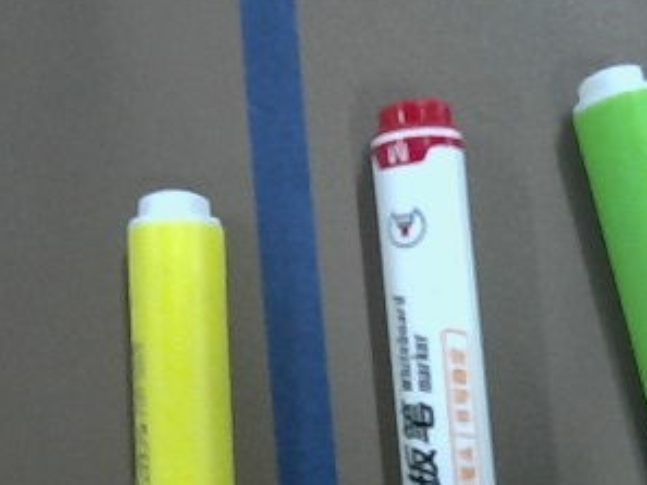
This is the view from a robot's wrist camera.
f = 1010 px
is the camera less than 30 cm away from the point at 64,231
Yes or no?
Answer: Yes
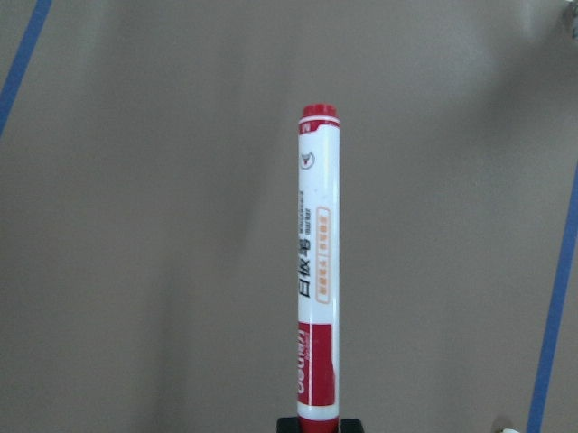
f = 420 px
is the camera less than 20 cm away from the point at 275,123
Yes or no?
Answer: No
